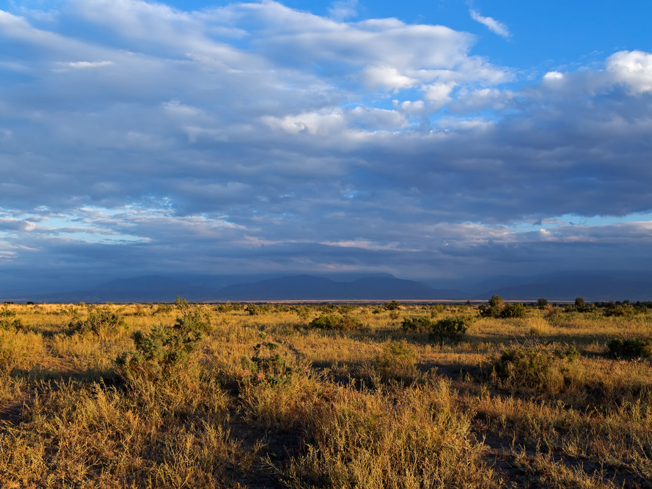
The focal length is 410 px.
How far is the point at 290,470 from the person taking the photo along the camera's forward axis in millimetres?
4791

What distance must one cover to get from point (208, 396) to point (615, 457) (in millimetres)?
6140

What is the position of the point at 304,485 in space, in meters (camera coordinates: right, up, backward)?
(-0.24, -2.71, -4.57)

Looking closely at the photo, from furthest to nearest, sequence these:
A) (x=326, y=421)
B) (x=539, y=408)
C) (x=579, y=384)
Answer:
1. (x=579, y=384)
2. (x=539, y=408)
3. (x=326, y=421)

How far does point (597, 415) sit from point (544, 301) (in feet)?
150

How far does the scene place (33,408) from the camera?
6674 mm

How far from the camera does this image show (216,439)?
564 cm

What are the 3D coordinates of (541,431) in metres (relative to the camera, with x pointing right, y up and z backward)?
(3.24, -2.83, -6.17)

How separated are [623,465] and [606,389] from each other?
4.09 metres

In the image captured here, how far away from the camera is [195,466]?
15.7 ft

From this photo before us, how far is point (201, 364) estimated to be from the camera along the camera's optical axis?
32.9 feet

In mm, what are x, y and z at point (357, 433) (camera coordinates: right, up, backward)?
(398, -2422, -5217)

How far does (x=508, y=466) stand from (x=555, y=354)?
229 inches

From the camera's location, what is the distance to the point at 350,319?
21860mm

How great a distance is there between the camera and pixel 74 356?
37.7 feet

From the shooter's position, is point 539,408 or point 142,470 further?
point 539,408

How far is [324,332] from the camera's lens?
63.0 ft

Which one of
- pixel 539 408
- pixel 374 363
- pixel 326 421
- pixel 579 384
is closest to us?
pixel 326 421

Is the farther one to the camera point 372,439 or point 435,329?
point 435,329

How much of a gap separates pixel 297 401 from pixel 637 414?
5430 millimetres

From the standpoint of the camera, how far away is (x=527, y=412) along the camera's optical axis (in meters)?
6.76

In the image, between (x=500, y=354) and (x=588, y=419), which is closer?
(x=588, y=419)

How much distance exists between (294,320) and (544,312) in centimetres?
2240
